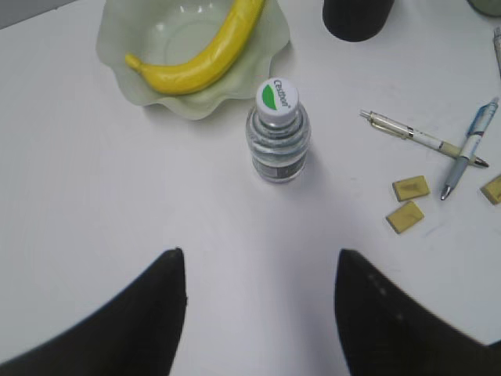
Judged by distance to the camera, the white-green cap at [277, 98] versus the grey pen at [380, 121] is closer.
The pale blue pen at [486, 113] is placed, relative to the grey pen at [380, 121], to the right in this shot.
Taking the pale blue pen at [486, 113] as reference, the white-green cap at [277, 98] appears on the left side in the photo.
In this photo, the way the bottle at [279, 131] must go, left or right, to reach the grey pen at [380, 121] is right.
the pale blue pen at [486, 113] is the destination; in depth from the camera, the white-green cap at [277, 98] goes farther
